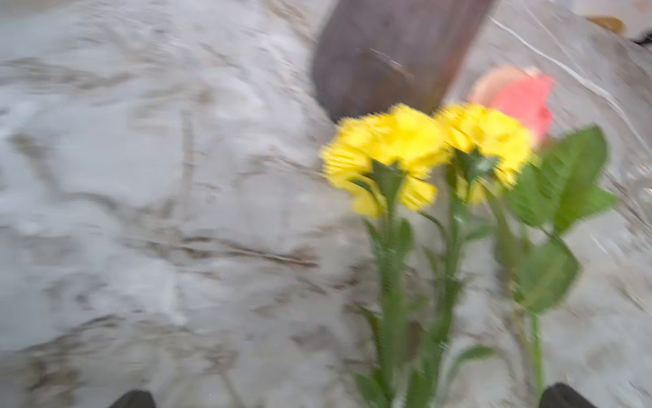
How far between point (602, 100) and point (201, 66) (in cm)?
37.6

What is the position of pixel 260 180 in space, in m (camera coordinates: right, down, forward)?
(-0.040, -0.014, 0.251)

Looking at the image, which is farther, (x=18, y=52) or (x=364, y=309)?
(x=18, y=52)

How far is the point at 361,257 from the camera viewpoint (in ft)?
0.813

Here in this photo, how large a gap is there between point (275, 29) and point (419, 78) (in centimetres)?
13.0

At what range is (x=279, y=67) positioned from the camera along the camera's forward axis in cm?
28.8

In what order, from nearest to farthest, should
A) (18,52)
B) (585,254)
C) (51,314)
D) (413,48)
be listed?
(51,314)
(413,48)
(18,52)
(585,254)

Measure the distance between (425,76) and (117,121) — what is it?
0.185 meters

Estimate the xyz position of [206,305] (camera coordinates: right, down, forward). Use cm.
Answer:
(-6.2, 4.9, 21.6)

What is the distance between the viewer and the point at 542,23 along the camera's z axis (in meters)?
0.402

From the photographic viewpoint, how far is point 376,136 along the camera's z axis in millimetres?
220

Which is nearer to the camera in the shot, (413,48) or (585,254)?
(413,48)

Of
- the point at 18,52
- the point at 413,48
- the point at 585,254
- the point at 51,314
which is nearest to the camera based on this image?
the point at 51,314

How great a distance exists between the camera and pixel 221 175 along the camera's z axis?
0.245 meters

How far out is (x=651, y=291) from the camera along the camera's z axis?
299 mm

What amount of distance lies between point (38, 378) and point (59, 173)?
9.6 centimetres

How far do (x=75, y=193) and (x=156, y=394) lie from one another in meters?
0.107

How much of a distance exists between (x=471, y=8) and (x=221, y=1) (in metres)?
0.190

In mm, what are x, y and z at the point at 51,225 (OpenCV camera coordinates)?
(-139, 10, 212)

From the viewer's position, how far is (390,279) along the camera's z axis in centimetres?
21.9

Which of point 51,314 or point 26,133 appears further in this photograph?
point 26,133

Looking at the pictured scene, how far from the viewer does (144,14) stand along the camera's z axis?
27.5 centimetres

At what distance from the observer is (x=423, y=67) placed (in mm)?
227
